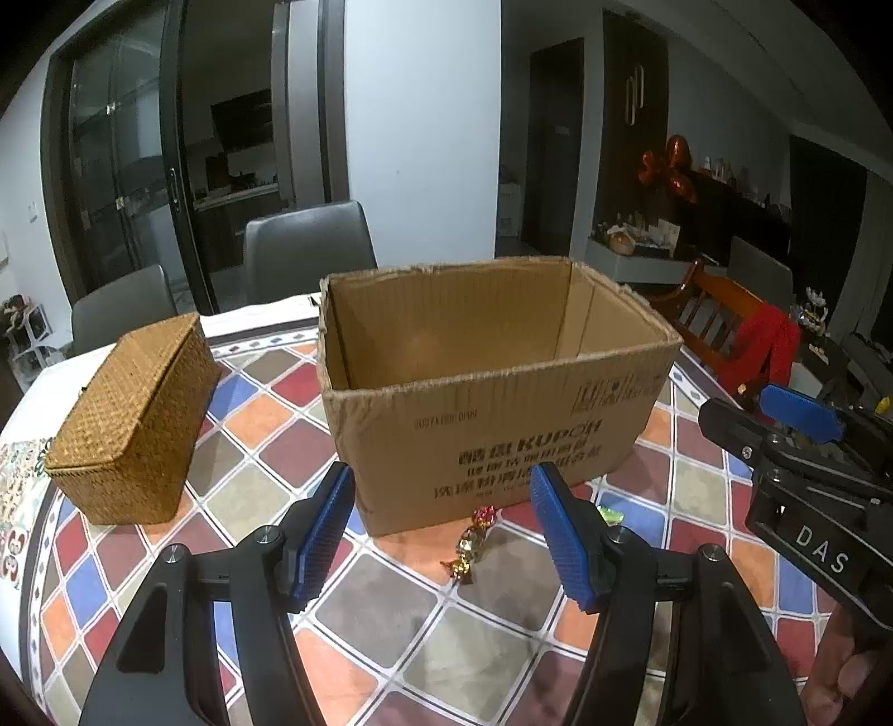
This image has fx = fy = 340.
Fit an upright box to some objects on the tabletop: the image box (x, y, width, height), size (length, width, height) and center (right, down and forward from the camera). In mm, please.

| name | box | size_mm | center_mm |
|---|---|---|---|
| gold wrapped candy | [441, 506, 55, 76] | [59, 20, 19] | [19, 132, 228] |

